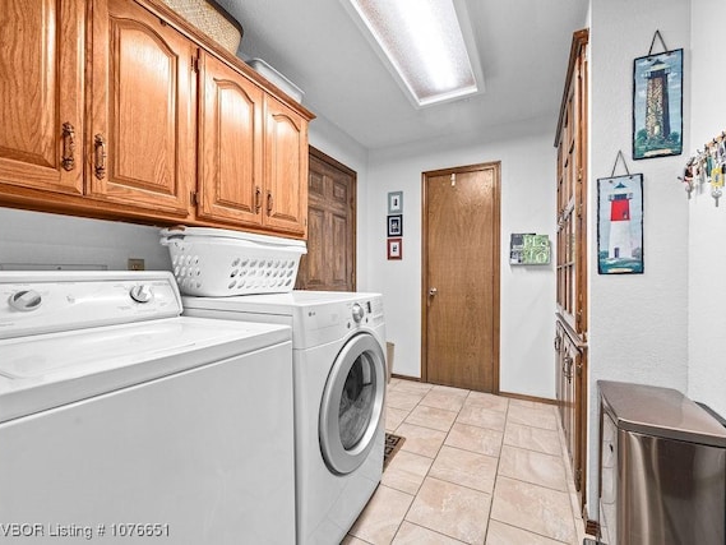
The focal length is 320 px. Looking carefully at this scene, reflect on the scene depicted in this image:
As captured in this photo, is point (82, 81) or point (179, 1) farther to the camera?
point (179, 1)

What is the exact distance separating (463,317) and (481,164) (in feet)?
4.86

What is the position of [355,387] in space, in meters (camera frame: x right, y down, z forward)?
(-0.03, 0.56, 1.55)

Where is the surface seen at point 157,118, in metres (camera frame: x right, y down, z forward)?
(-0.80, -0.61, 1.30)

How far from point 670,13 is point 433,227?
2.17m

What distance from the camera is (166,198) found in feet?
4.41

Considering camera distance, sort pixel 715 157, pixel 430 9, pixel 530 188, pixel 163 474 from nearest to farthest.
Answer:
pixel 163 474 < pixel 715 157 < pixel 430 9 < pixel 530 188

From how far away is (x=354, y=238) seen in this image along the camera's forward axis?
11.0 ft

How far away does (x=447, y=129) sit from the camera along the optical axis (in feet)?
9.88

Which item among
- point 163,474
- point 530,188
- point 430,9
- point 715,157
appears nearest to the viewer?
point 163,474

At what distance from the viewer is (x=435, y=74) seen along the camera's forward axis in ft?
7.09

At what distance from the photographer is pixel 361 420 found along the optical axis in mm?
1565

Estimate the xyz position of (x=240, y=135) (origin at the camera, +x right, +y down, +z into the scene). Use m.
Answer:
(-0.61, -0.69, 1.65)

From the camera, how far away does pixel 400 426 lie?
235 centimetres

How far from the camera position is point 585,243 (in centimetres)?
142

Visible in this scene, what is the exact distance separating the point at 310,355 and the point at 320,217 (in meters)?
1.94

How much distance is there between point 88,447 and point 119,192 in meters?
0.93

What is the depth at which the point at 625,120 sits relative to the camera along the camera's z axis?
1.27 metres

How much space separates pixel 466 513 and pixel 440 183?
268 cm

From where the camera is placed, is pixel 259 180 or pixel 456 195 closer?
pixel 259 180

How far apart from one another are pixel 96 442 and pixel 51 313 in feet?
2.06

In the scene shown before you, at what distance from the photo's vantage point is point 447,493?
1.63m

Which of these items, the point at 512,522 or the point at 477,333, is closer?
the point at 512,522
